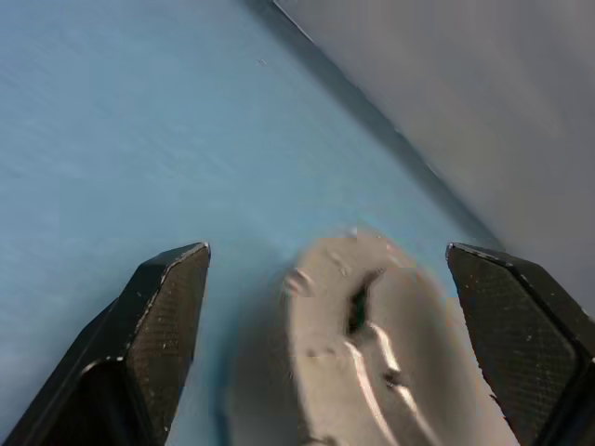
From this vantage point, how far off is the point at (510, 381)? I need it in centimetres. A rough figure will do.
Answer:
7 centimetres
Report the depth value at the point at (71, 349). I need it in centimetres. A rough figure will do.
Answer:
6 centimetres
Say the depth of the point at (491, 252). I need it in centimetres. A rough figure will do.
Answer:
9 centimetres
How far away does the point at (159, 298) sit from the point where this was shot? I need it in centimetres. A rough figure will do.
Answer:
7 centimetres
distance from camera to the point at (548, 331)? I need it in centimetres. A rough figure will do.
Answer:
6 centimetres
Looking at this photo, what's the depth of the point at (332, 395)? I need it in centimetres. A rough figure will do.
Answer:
8 centimetres
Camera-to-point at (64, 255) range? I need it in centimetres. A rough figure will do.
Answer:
9 centimetres
